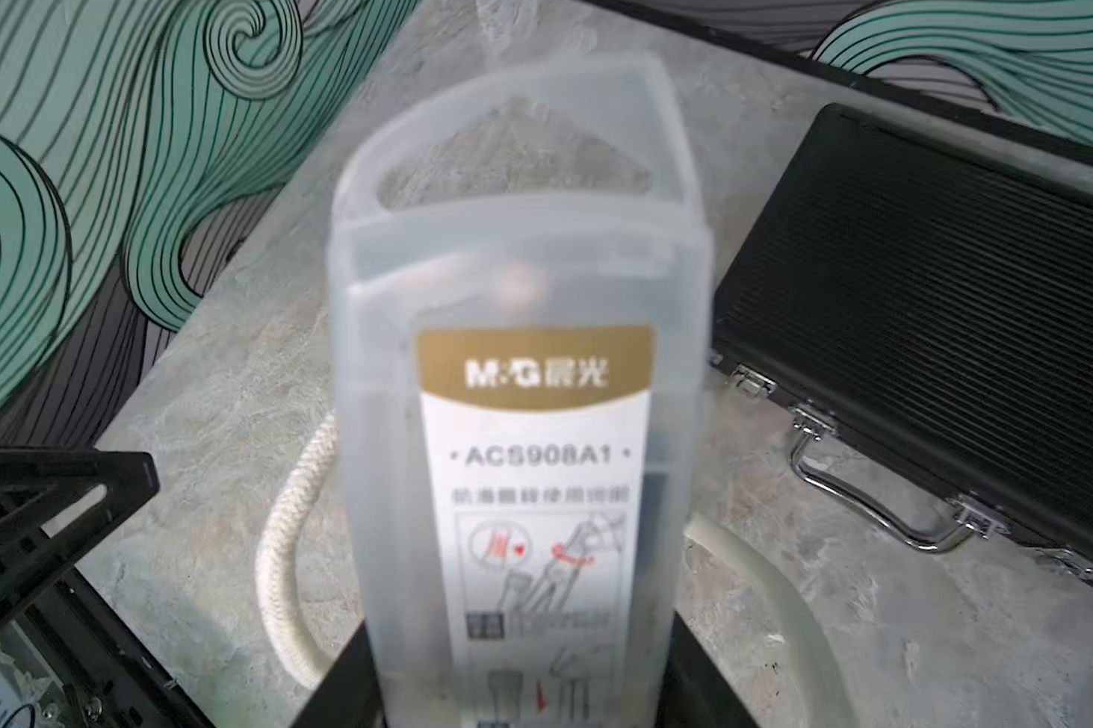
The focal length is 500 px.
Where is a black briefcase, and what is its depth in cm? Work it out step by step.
Position in the image: (972, 321)
Edges: (932, 552), (1061, 186)
Span in the image = √((1061 − 932)² + (552 − 186)²) = 388 px
Real span ≈ 25.6 cm
Depth = focal length × real span / span in the image = 500 × 25.6 / 388 = 33.0 cm
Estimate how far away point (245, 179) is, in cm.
56.7
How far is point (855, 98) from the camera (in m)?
0.477
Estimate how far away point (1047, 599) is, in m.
0.324
